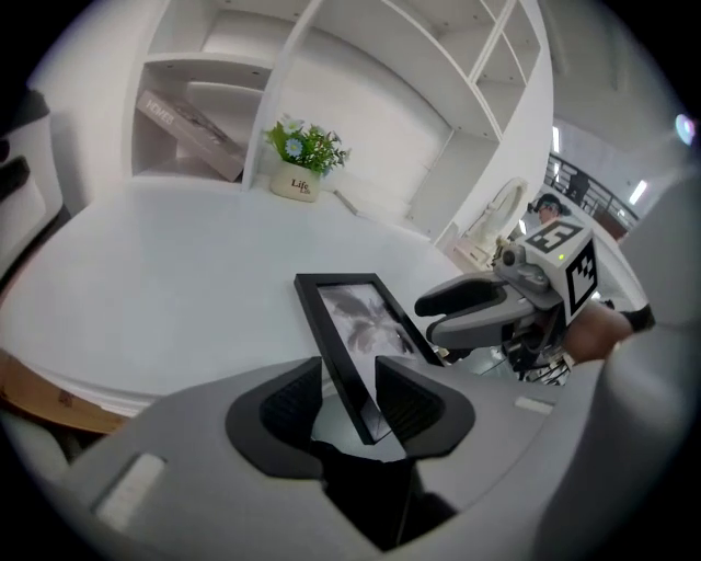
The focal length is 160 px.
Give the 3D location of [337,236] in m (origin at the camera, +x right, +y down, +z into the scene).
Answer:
(-0.025, -0.084, 0.317)

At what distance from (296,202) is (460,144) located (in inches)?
30.53

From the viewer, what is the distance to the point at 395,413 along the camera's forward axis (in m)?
0.08

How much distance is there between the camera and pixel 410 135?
1.763ft

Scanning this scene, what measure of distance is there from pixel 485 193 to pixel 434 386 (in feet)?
5.09

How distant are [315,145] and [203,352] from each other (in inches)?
16.64

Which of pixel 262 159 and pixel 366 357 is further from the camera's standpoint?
pixel 262 159

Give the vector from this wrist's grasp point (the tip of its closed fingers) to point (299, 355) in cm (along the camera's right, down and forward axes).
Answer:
(-4.9, 0.8, 1.2)

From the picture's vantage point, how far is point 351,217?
441 mm

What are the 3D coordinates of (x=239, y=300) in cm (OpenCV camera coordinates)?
(-10.0, 2.0, 13.1)

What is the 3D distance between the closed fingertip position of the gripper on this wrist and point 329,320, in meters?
0.04

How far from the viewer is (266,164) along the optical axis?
434 millimetres

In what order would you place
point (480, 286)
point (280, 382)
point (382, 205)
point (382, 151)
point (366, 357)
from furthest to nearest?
point (382, 205)
point (382, 151)
point (480, 286)
point (366, 357)
point (280, 382)

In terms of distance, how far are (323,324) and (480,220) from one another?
5.412 ft

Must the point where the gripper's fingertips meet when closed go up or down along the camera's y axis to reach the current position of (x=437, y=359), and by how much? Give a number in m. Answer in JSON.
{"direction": "down", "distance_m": 0.033}

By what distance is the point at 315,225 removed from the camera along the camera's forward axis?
0.31 meters

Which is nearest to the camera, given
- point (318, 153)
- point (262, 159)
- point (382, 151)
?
point (318, 153)

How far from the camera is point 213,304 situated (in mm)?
116

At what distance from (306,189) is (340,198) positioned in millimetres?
224

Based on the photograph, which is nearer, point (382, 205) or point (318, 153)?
point (318, 153)

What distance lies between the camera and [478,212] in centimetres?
112.3

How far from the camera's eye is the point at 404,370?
8.4 cm

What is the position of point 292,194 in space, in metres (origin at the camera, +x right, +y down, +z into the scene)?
(-0.136, -0.199, 0.353)

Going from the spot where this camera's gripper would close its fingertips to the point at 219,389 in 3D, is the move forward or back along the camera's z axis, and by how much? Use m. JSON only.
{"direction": "back", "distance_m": 0.053}

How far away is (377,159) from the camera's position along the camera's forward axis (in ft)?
1.90

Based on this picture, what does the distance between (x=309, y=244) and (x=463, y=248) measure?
1406 millimetres
